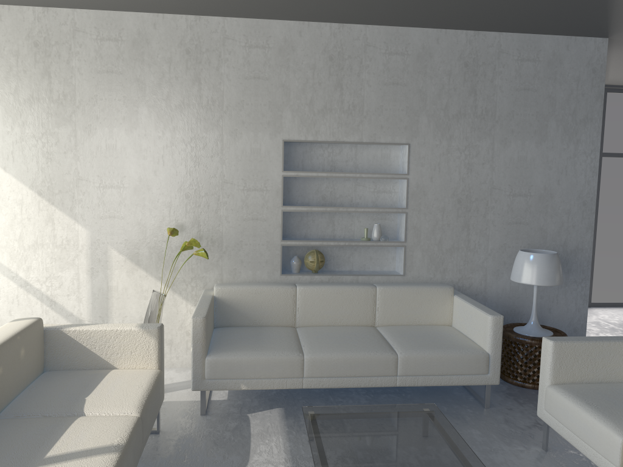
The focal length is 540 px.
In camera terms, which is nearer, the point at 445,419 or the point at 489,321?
the point at 445,419

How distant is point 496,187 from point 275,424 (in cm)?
237

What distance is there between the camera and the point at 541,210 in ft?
13.5

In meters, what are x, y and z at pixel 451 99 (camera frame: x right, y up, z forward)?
(1.03, 0.99, 3.97)

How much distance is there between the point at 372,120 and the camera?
12.9ft

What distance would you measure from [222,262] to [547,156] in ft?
8.42

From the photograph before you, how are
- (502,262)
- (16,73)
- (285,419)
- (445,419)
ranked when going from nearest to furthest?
(445,419)
(285,419)
(16,73)
(502,262)

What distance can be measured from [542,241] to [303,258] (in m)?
1.84

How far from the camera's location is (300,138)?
3876 mm

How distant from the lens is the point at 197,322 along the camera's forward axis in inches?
122

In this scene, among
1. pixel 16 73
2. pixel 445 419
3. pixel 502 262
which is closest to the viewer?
pixel 445 419

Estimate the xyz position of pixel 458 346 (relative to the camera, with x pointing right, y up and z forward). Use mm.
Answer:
(913, -705, 3352)

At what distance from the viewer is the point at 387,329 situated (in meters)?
3.72

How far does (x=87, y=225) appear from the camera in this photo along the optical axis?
3.78 metres

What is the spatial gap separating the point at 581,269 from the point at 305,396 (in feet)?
7.86

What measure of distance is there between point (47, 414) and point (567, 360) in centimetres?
250

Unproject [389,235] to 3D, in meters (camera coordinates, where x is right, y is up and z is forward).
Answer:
(0.61, -0.02, 4.24)

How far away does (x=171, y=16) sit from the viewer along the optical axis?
3697mm

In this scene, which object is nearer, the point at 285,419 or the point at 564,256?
the point at 285,419

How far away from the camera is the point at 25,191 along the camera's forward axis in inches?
146

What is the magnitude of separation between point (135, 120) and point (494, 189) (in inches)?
105

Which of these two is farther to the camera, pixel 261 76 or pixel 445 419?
pixel 261 76

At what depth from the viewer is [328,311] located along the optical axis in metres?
3.78
